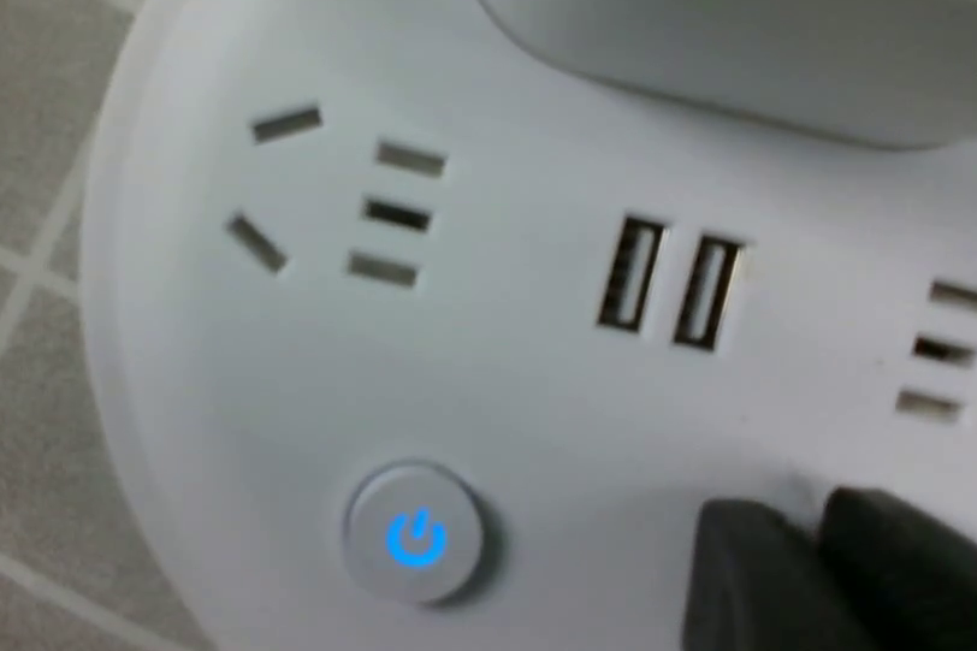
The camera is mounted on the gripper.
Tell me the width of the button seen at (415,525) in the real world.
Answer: 0.015 m
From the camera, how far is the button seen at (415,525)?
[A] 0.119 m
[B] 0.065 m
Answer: [A] 0.119 m
